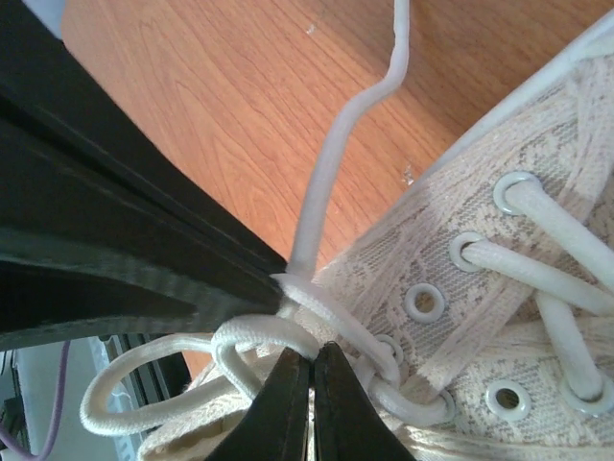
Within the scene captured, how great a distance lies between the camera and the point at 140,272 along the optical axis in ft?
0.20

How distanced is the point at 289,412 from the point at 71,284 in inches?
2.16

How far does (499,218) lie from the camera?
7.9 centimetres

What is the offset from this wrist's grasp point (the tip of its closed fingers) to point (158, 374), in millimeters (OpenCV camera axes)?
(-117, 79, 196)

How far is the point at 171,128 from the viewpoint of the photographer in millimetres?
271

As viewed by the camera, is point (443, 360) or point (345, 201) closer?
point (443, 360)

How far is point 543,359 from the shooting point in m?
0.07

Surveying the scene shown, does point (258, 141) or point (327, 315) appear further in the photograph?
point (258, 141)

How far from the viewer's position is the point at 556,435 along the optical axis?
7.4 cm

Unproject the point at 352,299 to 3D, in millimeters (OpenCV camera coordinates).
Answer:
(11, 17, 94)

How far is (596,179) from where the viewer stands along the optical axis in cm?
6.9

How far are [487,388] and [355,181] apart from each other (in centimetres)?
10.3

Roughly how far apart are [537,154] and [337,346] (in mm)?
58

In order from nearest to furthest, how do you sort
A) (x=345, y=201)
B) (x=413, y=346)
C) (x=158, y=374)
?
(x=413, y=346), (x=345, y=201), (x=158, y=374)

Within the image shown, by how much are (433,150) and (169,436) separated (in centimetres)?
13.3

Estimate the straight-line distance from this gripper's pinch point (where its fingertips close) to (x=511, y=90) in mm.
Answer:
107

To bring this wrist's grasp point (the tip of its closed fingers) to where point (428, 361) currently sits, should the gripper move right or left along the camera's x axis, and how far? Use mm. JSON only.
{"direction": "right", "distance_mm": 26}

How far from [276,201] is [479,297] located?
0.436ft

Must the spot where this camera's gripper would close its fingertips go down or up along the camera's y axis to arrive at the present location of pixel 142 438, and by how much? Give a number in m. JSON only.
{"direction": "down", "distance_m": 0.136}

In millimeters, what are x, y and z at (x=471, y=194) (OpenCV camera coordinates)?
(36, -8, 83)

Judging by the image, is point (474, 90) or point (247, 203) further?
point (247, 203)

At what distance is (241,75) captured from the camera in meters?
0.22

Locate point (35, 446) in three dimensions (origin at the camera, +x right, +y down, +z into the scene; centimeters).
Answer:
(-41.5, 33.0, 57.0)

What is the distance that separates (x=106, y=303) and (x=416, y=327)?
2.65 inches

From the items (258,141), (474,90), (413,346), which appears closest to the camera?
(413,346)

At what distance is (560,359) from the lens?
0.07 meters

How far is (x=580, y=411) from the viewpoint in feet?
0.23
